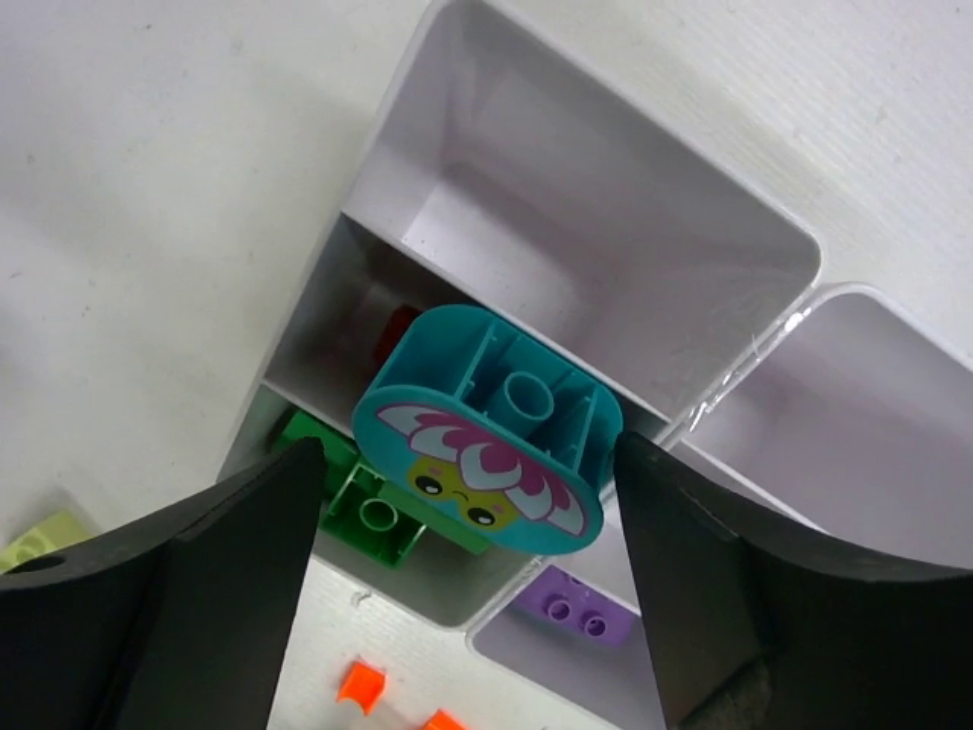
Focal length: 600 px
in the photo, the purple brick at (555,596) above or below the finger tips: below
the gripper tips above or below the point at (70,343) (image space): below
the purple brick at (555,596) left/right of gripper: right
